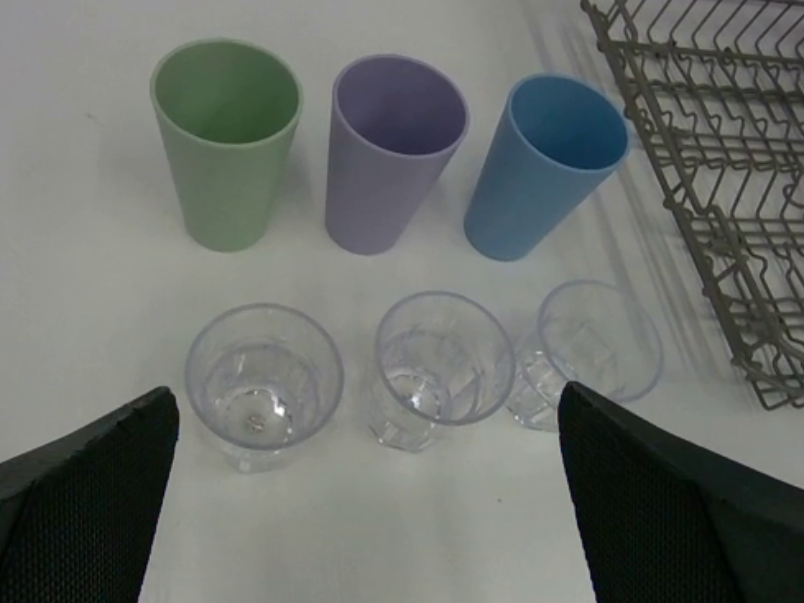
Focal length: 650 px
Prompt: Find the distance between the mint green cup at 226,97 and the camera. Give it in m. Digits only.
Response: 0.422

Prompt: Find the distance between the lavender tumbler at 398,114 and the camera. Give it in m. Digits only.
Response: 0.448

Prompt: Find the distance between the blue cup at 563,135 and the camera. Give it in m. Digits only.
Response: 0.471

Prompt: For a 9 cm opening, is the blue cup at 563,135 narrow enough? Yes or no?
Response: yes

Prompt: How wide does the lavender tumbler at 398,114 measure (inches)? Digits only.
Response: 3.0

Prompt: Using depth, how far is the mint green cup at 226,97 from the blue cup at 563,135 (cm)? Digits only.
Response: 24.2

